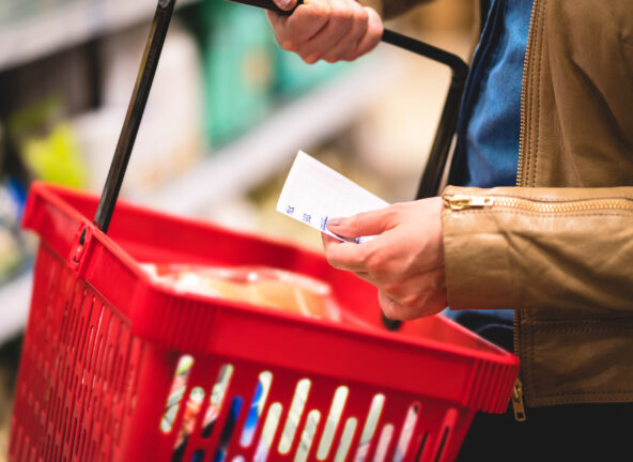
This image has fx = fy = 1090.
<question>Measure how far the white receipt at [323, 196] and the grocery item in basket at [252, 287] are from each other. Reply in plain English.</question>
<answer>About 8.7 inches apart.</answer>
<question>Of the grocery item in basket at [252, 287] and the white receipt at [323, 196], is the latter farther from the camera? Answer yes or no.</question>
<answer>no</answer>
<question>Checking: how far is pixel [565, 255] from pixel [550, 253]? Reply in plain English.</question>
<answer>Approximately 0.5 inches.</answer>
